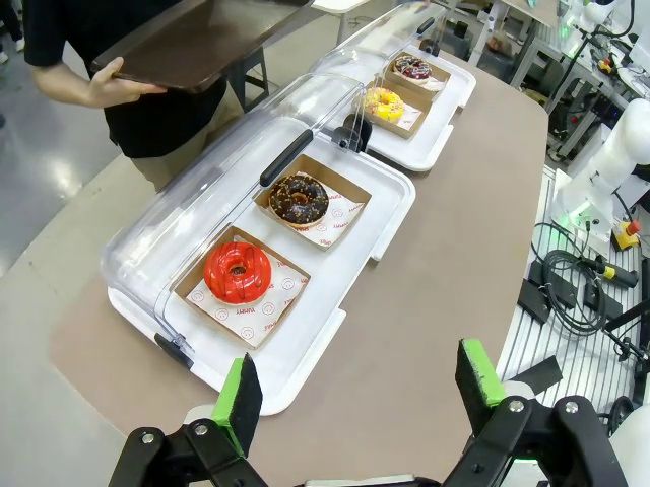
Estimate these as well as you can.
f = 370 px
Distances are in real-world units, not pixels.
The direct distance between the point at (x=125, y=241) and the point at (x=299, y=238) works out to 268 mm.
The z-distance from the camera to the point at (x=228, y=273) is 480 mm.
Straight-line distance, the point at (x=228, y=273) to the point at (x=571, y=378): 750 mm.
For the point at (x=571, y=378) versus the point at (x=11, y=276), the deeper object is the point at (x=11, y=276).
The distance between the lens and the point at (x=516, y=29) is 3125 mm.
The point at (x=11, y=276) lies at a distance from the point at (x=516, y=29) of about 4748 mm.
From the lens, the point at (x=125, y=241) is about 351 mm away.
